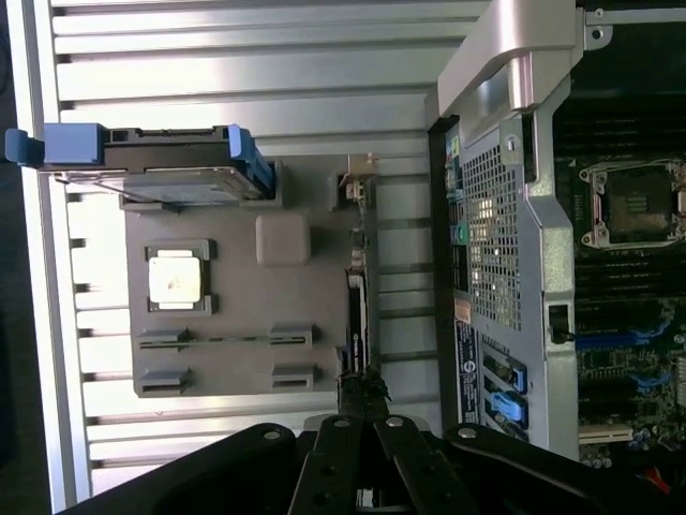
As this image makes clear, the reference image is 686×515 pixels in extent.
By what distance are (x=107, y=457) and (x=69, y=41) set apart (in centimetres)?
37.1

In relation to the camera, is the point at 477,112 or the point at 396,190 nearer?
the point at 477,112

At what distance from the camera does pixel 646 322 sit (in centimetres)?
36.7

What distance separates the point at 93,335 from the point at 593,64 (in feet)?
1.467

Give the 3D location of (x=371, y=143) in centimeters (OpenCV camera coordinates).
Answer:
(2.6, -10.5, 37.3)

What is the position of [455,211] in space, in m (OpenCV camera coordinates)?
(0.092, -0.041, 0.346)

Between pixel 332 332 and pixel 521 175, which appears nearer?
pixel 521 175

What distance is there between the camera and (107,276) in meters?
0.371

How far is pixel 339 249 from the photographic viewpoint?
1.217 ft

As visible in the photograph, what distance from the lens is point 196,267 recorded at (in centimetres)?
34.9

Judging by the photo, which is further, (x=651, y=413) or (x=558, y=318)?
(x=651, y=413)

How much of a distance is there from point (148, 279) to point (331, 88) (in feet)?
0.751

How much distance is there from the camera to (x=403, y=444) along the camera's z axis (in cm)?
9.8

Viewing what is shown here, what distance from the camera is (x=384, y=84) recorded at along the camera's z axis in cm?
37.1

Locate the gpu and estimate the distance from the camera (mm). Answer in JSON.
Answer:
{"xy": [359, 306], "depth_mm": 295}

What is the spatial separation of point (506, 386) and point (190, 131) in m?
0.244

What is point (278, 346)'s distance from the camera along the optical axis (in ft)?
1.139

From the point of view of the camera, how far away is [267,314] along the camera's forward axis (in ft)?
1.213
